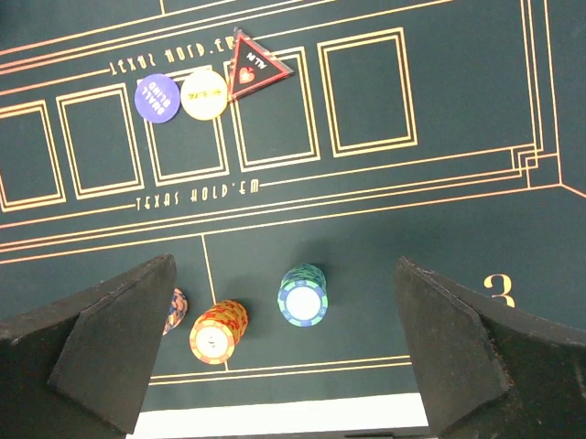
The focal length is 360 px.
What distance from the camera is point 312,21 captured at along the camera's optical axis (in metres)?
0.334

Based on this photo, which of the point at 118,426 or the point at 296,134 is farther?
the point at 296,134

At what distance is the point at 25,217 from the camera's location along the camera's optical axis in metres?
0.392

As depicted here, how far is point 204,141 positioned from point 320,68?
132 mm

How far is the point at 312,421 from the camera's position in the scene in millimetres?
380

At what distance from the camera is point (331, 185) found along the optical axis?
349 mm

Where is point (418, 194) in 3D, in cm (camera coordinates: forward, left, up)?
(34.1, -12.1, 2.3)

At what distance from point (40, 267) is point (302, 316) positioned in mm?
306

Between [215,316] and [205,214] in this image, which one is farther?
[205,214]

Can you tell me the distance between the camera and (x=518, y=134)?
12.75 inches

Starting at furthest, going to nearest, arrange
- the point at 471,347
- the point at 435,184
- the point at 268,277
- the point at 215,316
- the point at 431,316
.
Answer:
the point at 268,277 → the point at 435,184 → the point at 215,316 → the point at 431,316 → the point at 471,347

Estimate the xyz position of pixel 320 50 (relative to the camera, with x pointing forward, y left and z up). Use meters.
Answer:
(0.337, -0.027, 0.157)

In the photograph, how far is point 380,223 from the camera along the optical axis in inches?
13.71

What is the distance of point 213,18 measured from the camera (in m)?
0.345

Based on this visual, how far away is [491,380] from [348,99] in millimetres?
300

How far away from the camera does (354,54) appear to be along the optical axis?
33.3 centimetres

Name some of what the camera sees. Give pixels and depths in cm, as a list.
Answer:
- red triangular marker (252, 66): 34.0 cm
- yellow disc (203, 94): 35.2 cm

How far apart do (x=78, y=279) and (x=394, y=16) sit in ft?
1.372
